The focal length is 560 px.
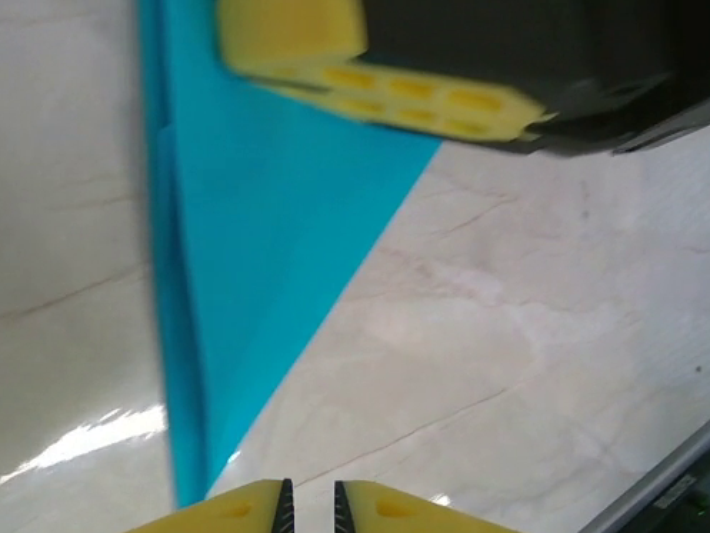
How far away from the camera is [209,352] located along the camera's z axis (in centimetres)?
12.5

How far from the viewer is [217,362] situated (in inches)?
4.98

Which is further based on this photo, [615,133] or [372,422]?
[372,422]

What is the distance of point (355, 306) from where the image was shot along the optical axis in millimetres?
156

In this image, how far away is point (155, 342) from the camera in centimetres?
11.8

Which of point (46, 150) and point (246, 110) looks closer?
point (46, 150)

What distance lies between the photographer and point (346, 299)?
15.3 cm

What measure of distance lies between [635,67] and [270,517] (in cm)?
8.5

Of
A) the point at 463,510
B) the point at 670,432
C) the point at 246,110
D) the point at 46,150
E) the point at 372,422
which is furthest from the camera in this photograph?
the point at 670,432

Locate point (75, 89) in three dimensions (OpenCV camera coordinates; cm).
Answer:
(-5.2, -3.3, 10.2)

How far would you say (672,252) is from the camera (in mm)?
293

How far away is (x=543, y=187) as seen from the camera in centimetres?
20.9

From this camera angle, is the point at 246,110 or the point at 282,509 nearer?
the point at 282,509

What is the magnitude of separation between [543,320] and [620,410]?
96 mm

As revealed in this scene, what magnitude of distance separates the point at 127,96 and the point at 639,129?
98mm

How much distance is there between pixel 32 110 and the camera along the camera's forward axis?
0.098 meters

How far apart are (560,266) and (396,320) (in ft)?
0.295

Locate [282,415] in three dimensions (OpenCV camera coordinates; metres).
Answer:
(-0.019, 0.039, 0.143)

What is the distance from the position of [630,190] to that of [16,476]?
0.251 metres

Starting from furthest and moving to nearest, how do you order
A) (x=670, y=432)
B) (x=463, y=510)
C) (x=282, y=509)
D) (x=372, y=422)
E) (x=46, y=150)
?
(x=670, y=432) > (x=463, y=510) > (x=372, y=422) > (x=46, y=150) > (x=282, y=509)

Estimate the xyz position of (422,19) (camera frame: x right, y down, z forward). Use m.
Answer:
(0.010, -0.038, 0.088)

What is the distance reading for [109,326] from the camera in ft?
0.364

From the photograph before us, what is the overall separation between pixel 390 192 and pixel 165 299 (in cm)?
6.8
